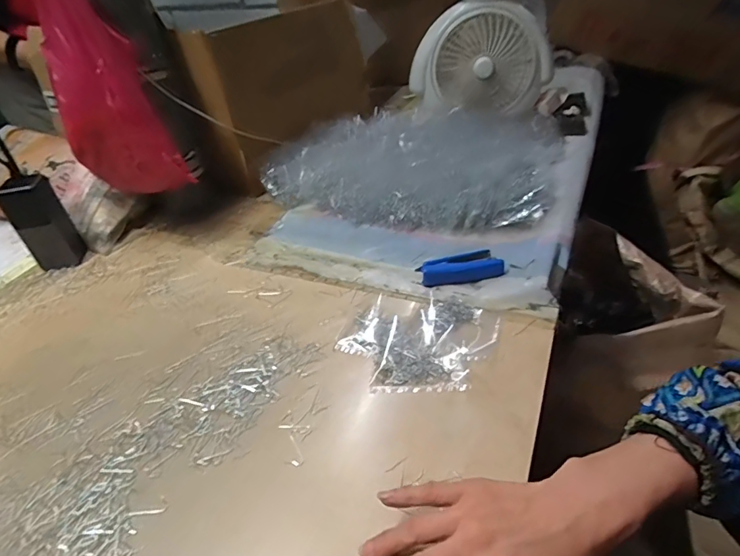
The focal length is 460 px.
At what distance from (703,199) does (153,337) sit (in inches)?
45.10

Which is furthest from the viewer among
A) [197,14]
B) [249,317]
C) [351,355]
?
[197,14]

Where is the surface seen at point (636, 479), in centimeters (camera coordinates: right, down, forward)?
(17.2, 13.0, 29.7)

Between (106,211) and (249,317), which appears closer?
(249,317)

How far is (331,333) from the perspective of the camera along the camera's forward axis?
515mm

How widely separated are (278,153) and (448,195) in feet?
0.988

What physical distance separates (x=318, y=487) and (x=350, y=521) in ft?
0.130

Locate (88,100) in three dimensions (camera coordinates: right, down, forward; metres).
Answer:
(-0.343, -0.216, 0.559)

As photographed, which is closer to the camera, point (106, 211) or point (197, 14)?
point (106, 211)

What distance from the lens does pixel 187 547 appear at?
0.350 metres

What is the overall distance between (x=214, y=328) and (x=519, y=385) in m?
0.342

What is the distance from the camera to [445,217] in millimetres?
650

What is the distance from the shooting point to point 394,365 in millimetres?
462

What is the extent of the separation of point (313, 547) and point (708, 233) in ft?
3.559

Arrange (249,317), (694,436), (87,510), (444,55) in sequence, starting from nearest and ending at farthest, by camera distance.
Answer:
(694,436) < (87,510) < (249,317) < (444,55)

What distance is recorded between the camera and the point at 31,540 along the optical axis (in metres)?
0.364

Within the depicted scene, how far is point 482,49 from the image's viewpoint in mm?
837

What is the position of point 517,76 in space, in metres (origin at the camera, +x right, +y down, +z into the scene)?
(0.284, -0.388, 0.883)

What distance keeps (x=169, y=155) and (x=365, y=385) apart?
40.3cm

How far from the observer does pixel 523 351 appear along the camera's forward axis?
465 millimetres

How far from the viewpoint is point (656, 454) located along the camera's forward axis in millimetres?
308

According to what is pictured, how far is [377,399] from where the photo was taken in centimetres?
44.1

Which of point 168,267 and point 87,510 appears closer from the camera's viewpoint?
point 87,510
